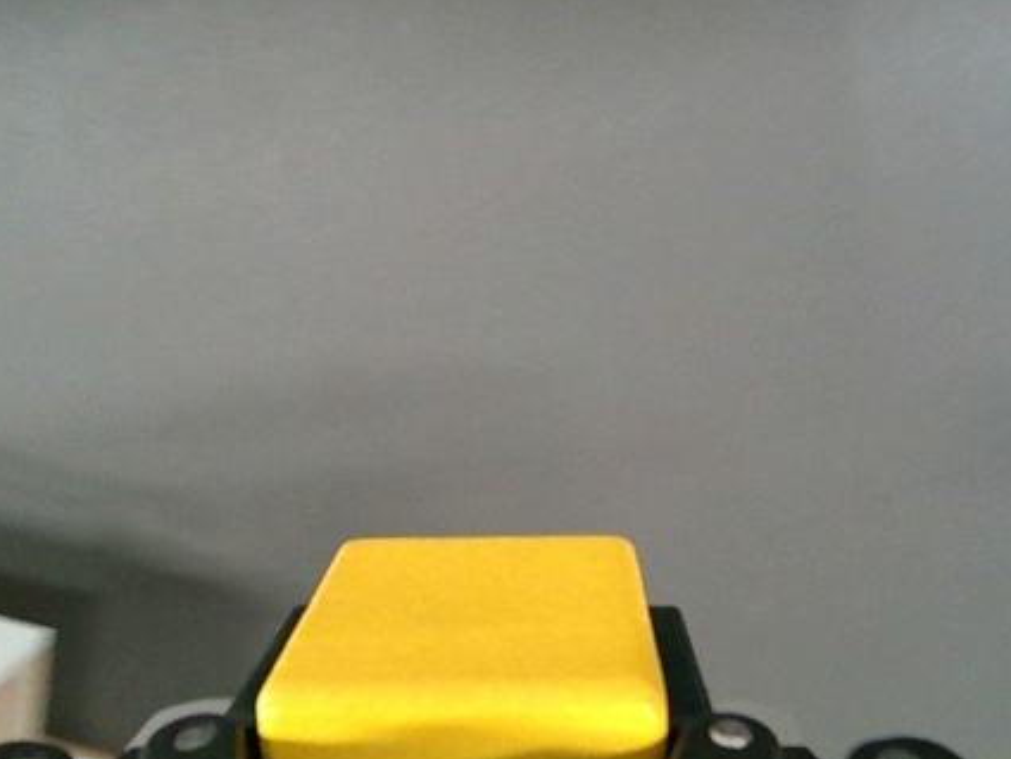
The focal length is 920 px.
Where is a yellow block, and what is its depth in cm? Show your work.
Location: (465, 712)
Endpoints: (260, 723), (667, 723)
Apparent span = 667 - 260 = 407 px
Actual span: about 4.8 cm
Distance from the camera = focal length * actual span / apparent span = 920 * 4.8 / 407 = 10.9 cm
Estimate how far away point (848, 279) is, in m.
0.483
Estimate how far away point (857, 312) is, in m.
0.486
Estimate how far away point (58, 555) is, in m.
0.575
